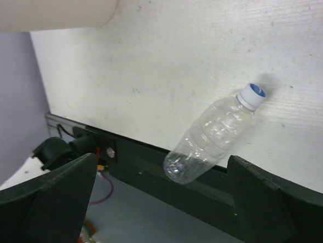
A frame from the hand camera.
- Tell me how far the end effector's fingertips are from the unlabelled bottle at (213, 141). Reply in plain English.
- roughly 173 mm
